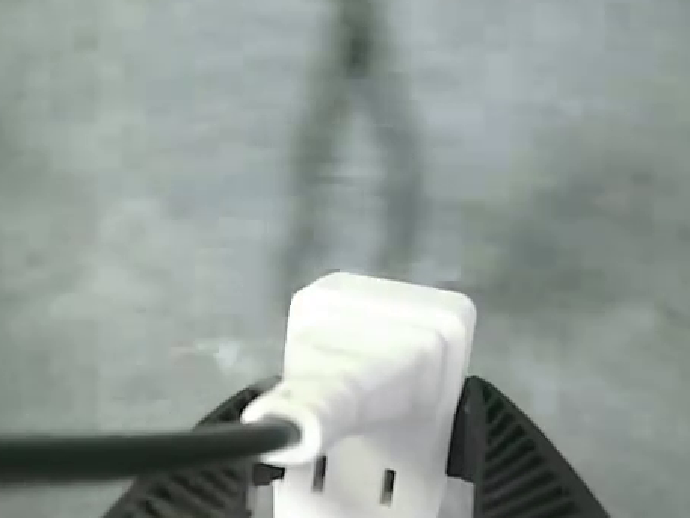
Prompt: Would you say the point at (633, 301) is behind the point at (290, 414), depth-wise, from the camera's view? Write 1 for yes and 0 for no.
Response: 1

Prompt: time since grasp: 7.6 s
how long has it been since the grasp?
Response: 7.6 s

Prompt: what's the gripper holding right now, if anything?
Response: it's holding a white socket block with a plug and black cable in it.

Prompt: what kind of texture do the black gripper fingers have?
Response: they have a row of raised ridges with grooves between them.

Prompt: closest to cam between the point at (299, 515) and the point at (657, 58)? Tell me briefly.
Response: Going with the point at (299, 515).

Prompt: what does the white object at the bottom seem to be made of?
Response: smooth white plastic

